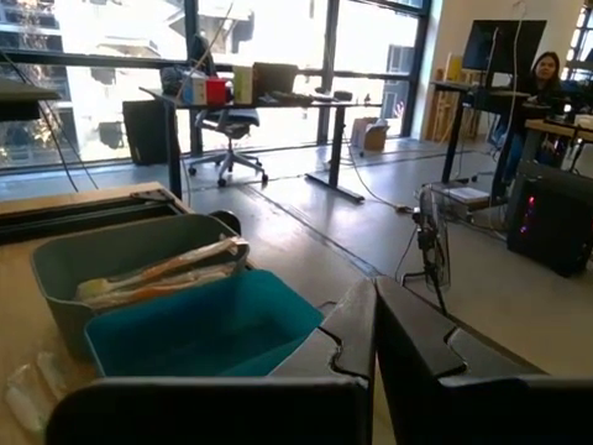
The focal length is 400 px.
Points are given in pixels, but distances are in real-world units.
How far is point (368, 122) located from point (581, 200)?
105.68 inches

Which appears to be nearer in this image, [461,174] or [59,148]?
[59,148]

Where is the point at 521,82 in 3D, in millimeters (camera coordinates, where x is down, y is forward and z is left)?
(-990, 2643, -1586)

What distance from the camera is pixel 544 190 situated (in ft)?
7.728

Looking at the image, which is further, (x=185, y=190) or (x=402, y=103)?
(x=402, y=103)

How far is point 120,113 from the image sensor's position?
342.9 cm

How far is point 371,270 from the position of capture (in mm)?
2244

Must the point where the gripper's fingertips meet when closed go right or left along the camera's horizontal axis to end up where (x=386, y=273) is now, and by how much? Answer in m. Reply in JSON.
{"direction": "right", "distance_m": 0.483}

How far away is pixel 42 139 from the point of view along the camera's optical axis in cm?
326.2

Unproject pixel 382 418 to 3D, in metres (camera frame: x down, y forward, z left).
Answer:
(0.163, 0.326, -0.072)

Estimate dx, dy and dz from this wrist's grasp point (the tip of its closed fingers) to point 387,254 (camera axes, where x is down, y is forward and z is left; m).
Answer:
(0.175, 2.319, -0.541)

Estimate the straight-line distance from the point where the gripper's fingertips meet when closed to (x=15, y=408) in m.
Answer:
0.377

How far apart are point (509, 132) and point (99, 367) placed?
303.0 centimetres

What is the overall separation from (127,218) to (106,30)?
10.155ft

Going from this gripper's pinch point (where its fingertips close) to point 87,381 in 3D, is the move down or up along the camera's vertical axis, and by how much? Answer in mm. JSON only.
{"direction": "down", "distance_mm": 126}

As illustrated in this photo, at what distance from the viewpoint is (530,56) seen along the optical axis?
259.1 cm

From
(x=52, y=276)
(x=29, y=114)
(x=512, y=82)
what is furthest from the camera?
(x=512, y=82)

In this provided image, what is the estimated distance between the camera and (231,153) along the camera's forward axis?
348.6 cm

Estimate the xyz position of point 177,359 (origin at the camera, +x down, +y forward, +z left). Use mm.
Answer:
(137, 415, 118)

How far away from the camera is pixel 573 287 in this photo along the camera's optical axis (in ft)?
7.173

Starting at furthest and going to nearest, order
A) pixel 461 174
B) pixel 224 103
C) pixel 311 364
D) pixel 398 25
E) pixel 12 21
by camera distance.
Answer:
1. pixel 398 25
2. pixel 461 174
3. pixel 12 21
4. pixel 224 103
5. pixel 311 364

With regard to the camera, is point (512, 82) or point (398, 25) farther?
point (398, 25)

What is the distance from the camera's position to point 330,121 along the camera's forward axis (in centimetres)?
447.0

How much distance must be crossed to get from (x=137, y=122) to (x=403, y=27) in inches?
130.84

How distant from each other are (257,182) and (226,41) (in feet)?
4.240

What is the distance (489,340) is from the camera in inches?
68.45

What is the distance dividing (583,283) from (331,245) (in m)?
1.554
